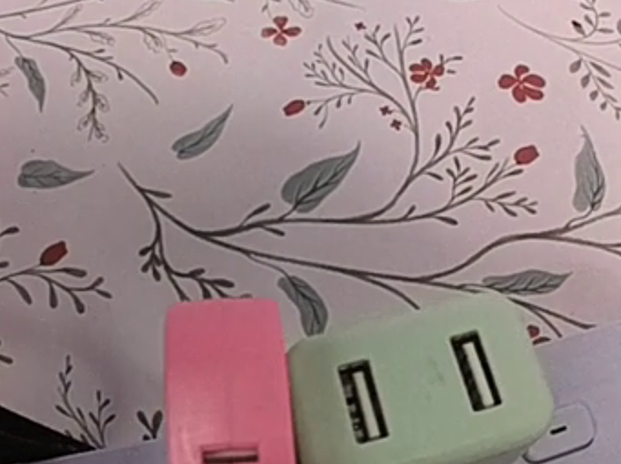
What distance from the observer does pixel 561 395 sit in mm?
117

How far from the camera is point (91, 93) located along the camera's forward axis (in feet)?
0.756

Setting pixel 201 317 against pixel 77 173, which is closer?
pixel 201 317

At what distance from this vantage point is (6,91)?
9.30 inches

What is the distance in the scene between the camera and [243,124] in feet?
0.719

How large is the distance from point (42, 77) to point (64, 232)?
0.242ft

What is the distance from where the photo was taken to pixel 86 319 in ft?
0.651

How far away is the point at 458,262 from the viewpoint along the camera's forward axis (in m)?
0.195

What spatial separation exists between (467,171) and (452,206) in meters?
0.014

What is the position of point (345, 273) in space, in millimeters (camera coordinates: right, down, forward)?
(11, 13, 197)

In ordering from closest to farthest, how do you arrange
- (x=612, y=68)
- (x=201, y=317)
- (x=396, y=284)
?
(x=201, y=317) → (x=396, y=284) → (x=612, y=68)

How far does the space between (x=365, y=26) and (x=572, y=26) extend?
8.3 centimetres

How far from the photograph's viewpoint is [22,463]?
134mm

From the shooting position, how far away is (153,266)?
0.203 metres

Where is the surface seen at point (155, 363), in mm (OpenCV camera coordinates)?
(-49, 42, 191)

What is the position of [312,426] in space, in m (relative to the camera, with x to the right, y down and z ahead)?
(0.001, 0.027, 0.085)

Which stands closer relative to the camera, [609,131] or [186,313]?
[186,313]

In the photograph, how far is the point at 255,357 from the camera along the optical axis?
8.0 cm

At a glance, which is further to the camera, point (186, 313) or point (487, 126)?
point (487, 126)

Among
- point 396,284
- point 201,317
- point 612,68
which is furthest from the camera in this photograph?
point 612,68

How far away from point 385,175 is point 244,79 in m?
0.065

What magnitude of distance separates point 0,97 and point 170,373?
208 millimetres
